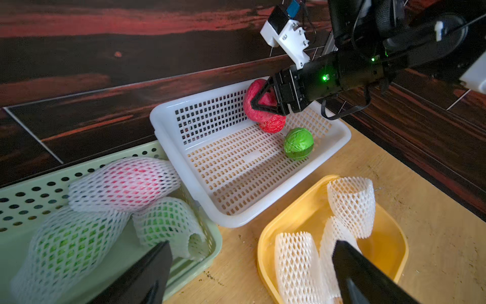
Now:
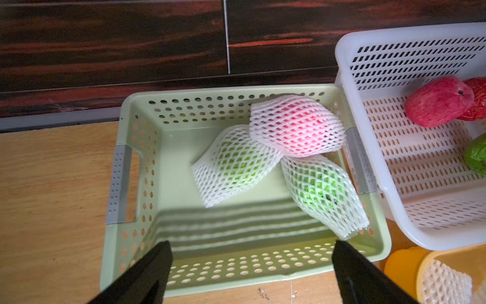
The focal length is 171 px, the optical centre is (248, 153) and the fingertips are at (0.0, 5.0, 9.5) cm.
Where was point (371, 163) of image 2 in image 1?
[188, 189]
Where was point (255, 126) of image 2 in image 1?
[75, 199]
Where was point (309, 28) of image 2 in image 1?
[121, 109]
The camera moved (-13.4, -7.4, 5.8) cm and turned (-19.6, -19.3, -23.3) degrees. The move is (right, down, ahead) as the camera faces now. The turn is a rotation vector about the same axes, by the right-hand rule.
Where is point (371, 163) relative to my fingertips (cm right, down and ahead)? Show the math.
Match in image 1: (188, 189)
Lens distortion: small
Corrected for the turn = (188, 189) rotated by (19.6, 19.3, 23.3) degrees = (250, 117)
Disparity in x = 250 - 371 = -121 px
Pixels from centre = 250 - 248 = 2 px
Depth = (focal length * move right - pixels from centre * move ahead) / disparity = (171 * (-13.4) - 2 * 5.8) / (-121) = (-2291.4 - 11.6) / (-121) = -2303 / (-121) = 19.0 cm
Right of the camera = (x - centre x) * depth / focal length = (371 - 248) * 19.0 / 171 = 13.7 cm
Down from the camera = (y - centre y) * depth / focal length = (163 - 153) * 19.0 / 171 = 1.1 cm
From the fingertips = (right, down, depth) - fingertips = (13.7, 1.1, 19.0) - (0.0, 5.0, 9.5) = (13.7, -3.9, 9.5) cm
Would the fingertips close on that exact spot? no
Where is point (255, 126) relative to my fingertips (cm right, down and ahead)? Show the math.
Match in image 1: (75, 199)
Lens distortion: small
Corrected for the turn = (75, 199) rotated by (19.6, 19.3, 23.3) degrees = (168, 89)
Disparity in x = 168 - 255 = -87 px
Pixels from centre = 168 - 248 = -80 px
Depth = (focal length * move right - pixels from centre * move ahead) / disparity = (171 * (-13.4) - (-80) * 5.8) / (-87) = (-2291.4 - (-464)) / (-87) = -1827.4 / (-87) = 21.0 cm
Right of the camera ~ 0.9 cm
Down from the camera ~ -3.1 cm
From the fingertips = (right, down, depth) - fingertips = (0.9, -3.1, 21.0) - (0.0, 5.0, 9.5) = (0.9, -8.1, 11.5) cm
Would the fingertips close on that exact spot? no
